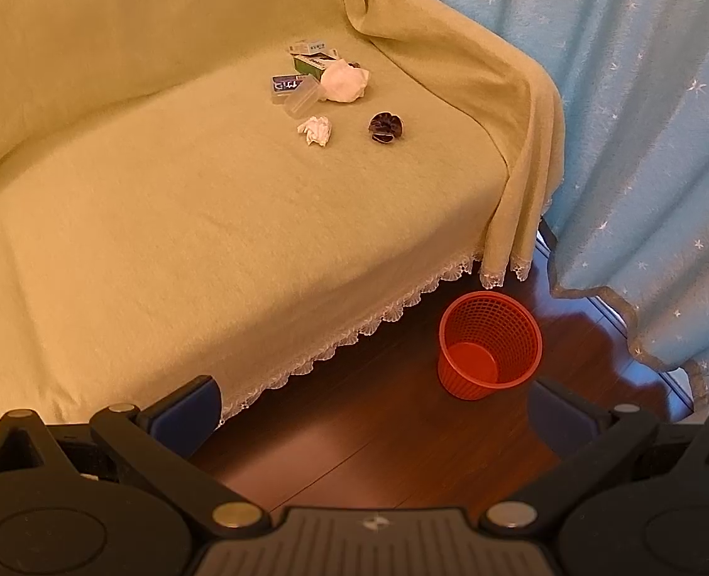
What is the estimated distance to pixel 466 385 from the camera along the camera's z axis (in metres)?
0.847

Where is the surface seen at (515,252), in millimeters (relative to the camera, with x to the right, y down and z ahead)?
(277, -61, 780)

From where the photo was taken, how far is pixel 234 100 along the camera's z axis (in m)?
0.740

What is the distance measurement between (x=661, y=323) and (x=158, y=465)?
958 millimetres

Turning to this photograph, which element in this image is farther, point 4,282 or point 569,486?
point 4,282

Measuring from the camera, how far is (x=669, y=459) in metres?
0.078

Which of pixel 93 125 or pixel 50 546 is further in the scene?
pixel 93 125

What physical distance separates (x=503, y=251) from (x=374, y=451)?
451mm

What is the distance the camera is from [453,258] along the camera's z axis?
0.773 m

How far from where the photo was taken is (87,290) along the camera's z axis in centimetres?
54.9

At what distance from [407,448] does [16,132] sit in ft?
3.070

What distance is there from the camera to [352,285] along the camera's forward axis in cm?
63.5

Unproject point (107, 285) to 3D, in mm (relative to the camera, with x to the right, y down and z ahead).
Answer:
(-325, -2, 556)

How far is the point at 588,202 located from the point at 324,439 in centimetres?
65.6

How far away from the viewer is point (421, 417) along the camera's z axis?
0.920 metres

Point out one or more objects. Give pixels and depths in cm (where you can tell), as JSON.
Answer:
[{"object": "sofa", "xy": [105, 220], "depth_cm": 60.5}, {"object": "small tissue ball", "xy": [315, 130], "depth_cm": 68.4}, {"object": "clear plastic case", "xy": [303, 99]}, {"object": "large crumpled white tissue", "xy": [345, 82], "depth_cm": 71.1}, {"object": "dark crumpled wrapper", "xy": [386, 126], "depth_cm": 68.0}, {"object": "orange mesh wastebasket", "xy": [489, 346]}]

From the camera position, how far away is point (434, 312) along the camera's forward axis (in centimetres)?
100.9

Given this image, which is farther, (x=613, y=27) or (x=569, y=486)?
(x=613, y=27)
